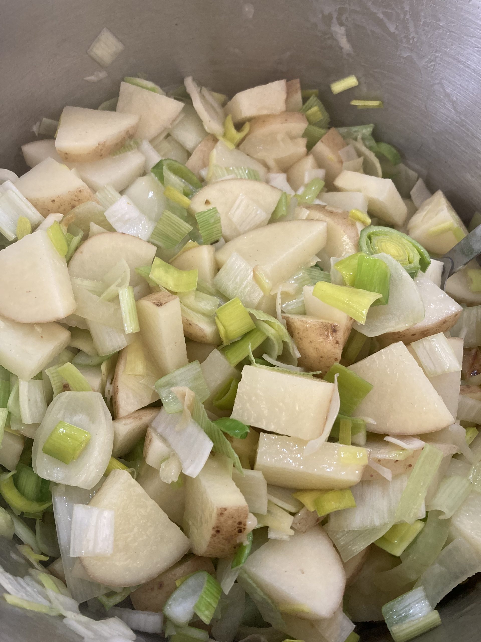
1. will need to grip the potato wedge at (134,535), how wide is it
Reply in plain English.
Something like 0.032 metres.
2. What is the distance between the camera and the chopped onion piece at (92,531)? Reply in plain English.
Its depth is about 0.213 metres.
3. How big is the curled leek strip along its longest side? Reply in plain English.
About 0.028 metres.
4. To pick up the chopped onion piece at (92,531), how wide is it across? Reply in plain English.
0.015 metres wide.
